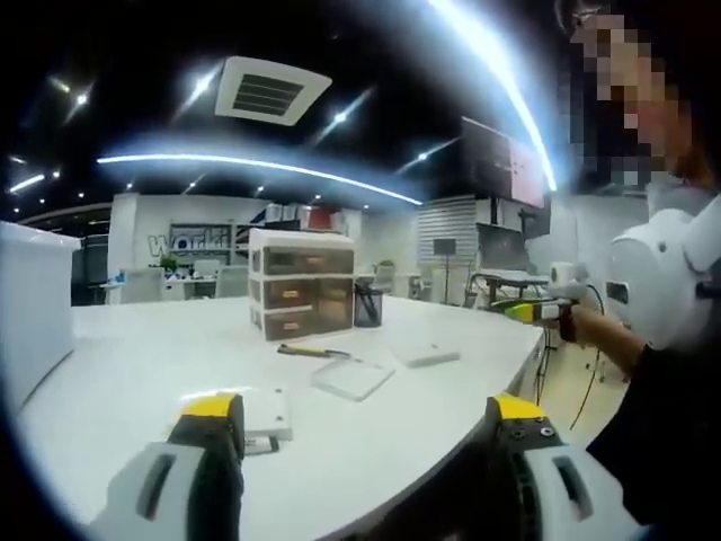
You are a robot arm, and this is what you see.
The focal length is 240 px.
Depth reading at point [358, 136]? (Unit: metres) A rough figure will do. 2.8 metres
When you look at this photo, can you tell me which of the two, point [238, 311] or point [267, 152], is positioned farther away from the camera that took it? point [267, 152]
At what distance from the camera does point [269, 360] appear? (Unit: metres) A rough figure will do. 0.4 metres
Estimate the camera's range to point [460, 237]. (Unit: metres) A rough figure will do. 4.5 metres
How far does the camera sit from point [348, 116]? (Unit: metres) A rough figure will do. 2.3 metres
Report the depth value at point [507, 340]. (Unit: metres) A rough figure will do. 0.5 metres
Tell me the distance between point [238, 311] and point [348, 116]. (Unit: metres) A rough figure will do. 2.6 metres
